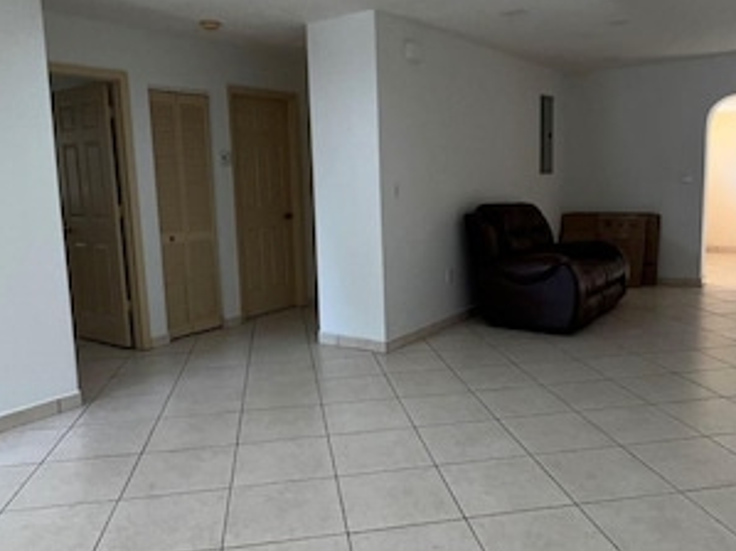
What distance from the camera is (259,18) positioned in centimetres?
455

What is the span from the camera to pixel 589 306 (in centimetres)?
514

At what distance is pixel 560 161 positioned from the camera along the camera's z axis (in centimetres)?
759

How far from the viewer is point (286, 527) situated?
8.05ft

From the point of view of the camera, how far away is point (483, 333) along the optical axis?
5259 mm

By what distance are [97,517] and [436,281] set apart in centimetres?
329

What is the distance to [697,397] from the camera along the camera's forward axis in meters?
3.63

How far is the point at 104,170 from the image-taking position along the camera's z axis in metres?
4.91

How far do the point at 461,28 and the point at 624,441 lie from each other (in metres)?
3.39

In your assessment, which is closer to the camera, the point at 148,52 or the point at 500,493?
the point at 500,493

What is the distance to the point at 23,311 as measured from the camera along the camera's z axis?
3.63 metres

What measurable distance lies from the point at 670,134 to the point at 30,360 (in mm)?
6503

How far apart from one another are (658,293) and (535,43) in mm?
2937

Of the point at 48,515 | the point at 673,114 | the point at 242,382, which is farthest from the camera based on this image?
the point at 673,114

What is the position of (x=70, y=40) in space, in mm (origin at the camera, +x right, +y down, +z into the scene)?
(-2024, -1610, 4475)

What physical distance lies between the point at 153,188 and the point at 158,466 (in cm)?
264

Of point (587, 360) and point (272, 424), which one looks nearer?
point (272, 424)

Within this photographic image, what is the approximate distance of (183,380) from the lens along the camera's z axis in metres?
4.31

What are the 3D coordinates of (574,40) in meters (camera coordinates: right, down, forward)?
(1.80, -2.04, 5.54)

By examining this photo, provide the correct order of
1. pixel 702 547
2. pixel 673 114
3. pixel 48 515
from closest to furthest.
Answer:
pixel 702 547 → pixel 48 515 → pixel 673 114

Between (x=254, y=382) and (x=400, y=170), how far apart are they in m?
1.83

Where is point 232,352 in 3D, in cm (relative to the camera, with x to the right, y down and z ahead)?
(-101, 58, 494)
